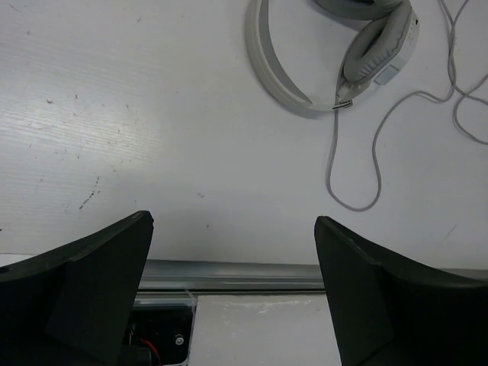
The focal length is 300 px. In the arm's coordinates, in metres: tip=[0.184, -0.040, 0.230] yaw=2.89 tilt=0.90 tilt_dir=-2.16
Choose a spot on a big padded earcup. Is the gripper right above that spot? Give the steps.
Big padded earcup: pixel (380, 41)
Spot straight below the gripper: (168, 190)
Offset right in the picture ≈ 0.243 m
Offset up in the picture ≈ 0.182 m
Picture right, in the arm's axes = (cos(yaw), sin(yaw)) = (cos(2.89), sin(2.89)) = (-0.969, 0.249)
Picture up, in the arm's axes = (-sin(yaw), cos(yaw)) = (-0.249, -0.969)
Move = offset right · picture right + offset up · picture up = 0.243 · (-0.969, 0.249) + 0.182 · (-0.249, -0.969) = (-0.281, -0.116) m
Target = tip + move = (0.184, -0.040) + (-0.281, -0.116) = (-0.097, -0.156) m
Length of the move = √((-0.281)² + (-0.116)²) = 0.304 m
Lined up (within 0.02 m)? 0.304 ≥ 0.02, so no
